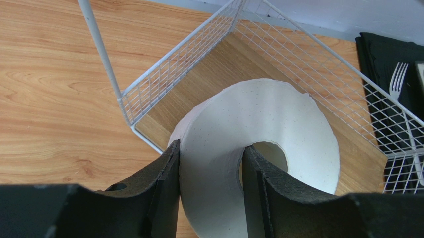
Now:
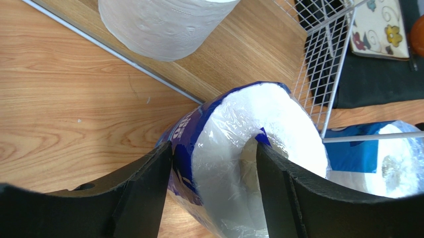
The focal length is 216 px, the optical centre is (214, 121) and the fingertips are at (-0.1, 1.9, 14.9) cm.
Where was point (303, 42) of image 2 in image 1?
[382, 167]
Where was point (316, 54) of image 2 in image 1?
[400, 182]
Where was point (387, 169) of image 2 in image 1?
out of view
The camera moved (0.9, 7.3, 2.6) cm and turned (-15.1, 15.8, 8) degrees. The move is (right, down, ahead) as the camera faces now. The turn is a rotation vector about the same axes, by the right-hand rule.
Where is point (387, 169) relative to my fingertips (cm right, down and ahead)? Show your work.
Match in image 1: out of view, so can't triangulate
Depth ≈ 20.0 cm
Right of the camera ≈ 16.2 cm
Down from the camera ≈ 4.6 cm
Offset = (right, down, depth) - fingertips = (16.2, 4.6, 20.0) - (-0.1, 1.9, 14.9) = (16.3, 2.7, 5.1) cm
Between the fingers? no
